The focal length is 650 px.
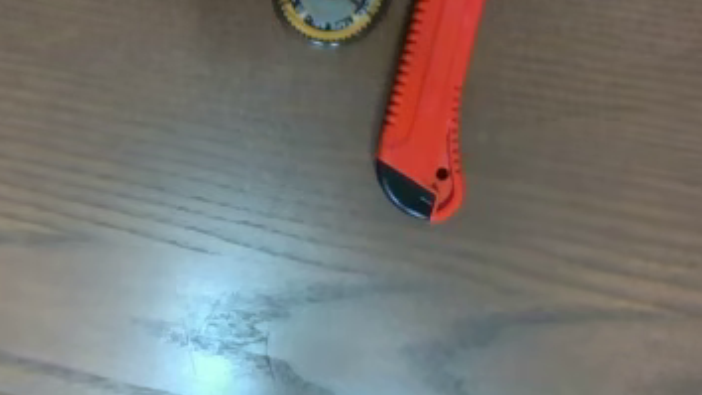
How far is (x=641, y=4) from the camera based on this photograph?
0.28 meters

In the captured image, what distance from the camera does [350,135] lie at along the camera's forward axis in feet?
0.90

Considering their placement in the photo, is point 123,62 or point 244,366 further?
point 244,366

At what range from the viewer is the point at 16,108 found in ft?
0.85

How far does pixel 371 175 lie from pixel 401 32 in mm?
59

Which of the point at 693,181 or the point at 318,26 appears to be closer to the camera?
the point at 318,26

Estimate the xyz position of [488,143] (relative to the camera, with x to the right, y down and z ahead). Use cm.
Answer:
(5.5, -2.2, 28.2)

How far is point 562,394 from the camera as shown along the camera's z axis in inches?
11.98

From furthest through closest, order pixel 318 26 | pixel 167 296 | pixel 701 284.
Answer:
1. pixel 701 284
2. pixel 167 296
3. pixel 318 26

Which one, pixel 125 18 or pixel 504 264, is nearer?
pixel 125 18

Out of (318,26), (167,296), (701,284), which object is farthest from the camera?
(701,284)

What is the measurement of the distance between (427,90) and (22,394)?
0.23 m

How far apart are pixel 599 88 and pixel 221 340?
19.1 centimetres

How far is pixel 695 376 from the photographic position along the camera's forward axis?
0.31m

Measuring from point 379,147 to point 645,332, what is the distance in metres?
0.15

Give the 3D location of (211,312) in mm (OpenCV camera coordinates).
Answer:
(-63, 52, 282)

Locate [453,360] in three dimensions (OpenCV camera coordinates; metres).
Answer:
(0.044, 0.073, 0.297)

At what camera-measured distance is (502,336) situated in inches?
11.69

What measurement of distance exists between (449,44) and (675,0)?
92mm

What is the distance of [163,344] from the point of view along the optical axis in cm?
28.2

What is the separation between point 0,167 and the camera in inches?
10.29

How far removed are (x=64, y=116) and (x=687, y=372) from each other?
29.5 cm

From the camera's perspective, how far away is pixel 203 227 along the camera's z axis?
0.28m
